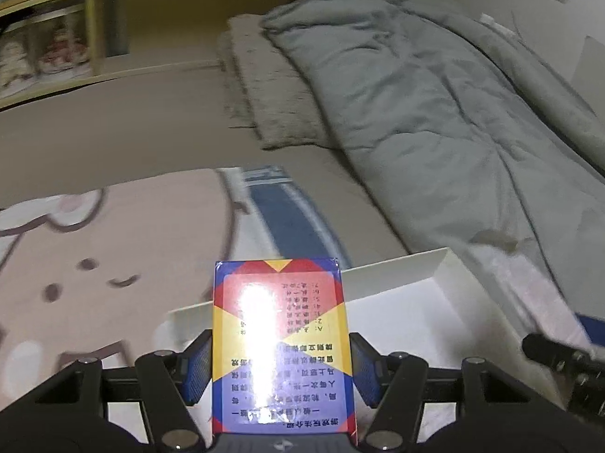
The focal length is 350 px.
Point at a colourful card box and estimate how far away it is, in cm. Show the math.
Position in the image: (281, 343)
Endpoints: (213, 347), (349, 347)
Span in pixels = 349 - 213 = 136 px
Actual span: about 5.3 cm
Distance = focal length * actual span / span in pixels = 350 * 5.3 / 136 = 13.6 cm
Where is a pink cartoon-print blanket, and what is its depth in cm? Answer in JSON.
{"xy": [31, 286], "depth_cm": 31.6}
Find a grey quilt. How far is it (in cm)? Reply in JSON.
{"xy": [462, 134], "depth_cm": 44.8}
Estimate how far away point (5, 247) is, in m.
0.344
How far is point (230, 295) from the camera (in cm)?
14.0
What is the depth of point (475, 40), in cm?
51.3
